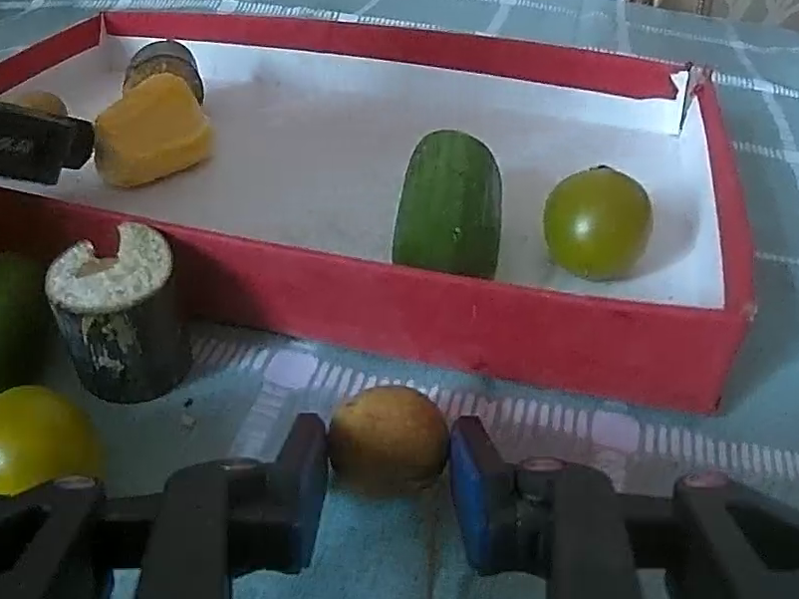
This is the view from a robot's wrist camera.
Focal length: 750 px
Which side of the image centre is crowded by the green tomato at (595, 214), right or left?
Answer: right
Sliding the red tray at (650, 354) straight sideways out of the frame, which way is the longer trip, right or left?
Answer: left
